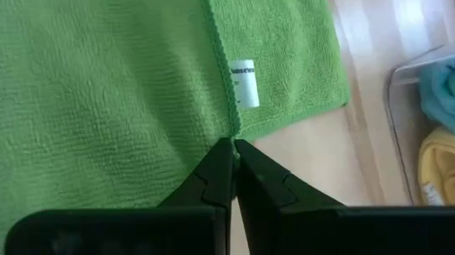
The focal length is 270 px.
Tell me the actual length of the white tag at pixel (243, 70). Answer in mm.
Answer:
26
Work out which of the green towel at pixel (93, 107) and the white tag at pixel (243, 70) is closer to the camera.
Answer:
green towel
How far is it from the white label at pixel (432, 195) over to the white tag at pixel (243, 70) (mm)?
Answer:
207
